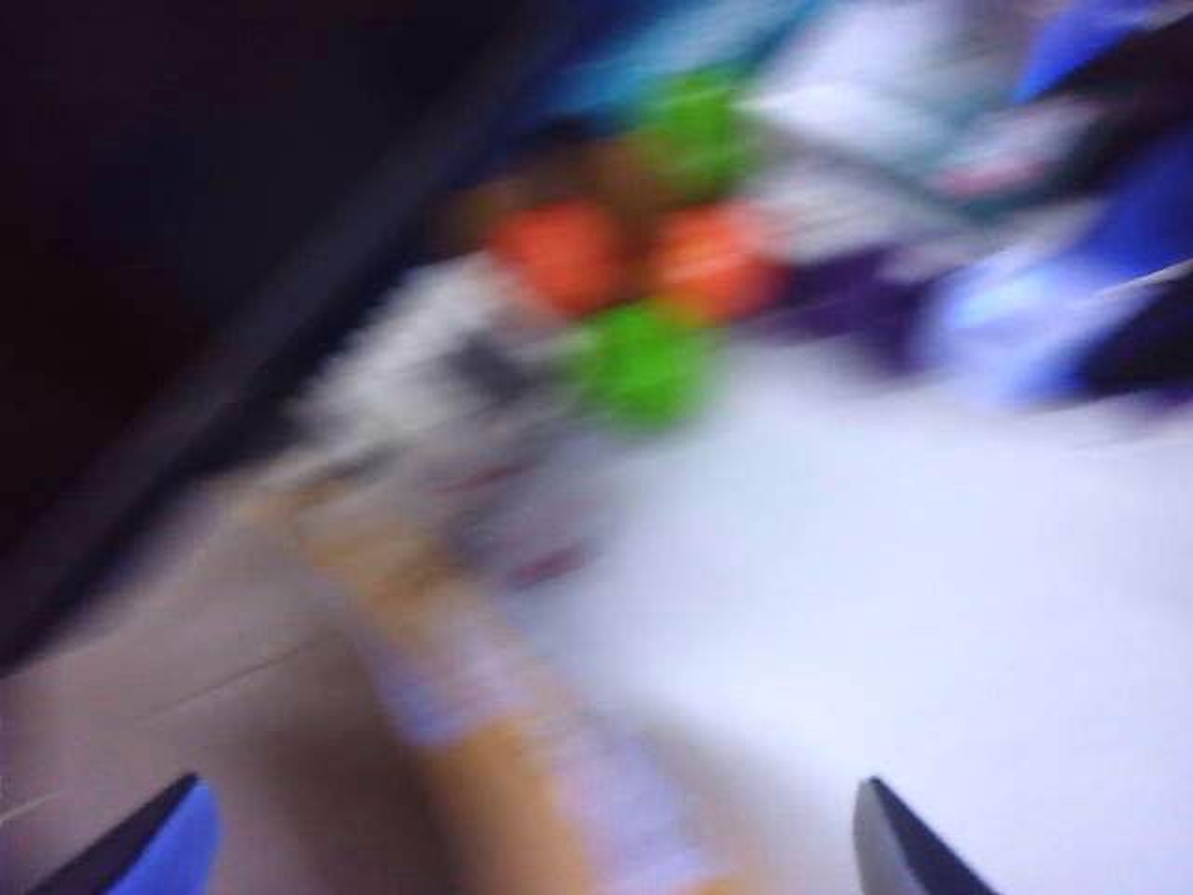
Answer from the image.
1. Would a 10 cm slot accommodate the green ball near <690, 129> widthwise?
Yes.
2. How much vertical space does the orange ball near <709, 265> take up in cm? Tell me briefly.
The orange ball near <709, 265> stands 7.8 cm high.
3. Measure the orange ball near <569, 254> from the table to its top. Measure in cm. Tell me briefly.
The orange ball near <569, 254> rises 10.7 cm from the table.
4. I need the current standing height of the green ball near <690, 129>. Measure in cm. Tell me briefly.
As it sits, the green ball near <690, 129> is 11.3 cm tall.
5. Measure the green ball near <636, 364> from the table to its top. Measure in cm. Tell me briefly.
As it sits, the green ball near <636, 364> is 7.2 cm tall.
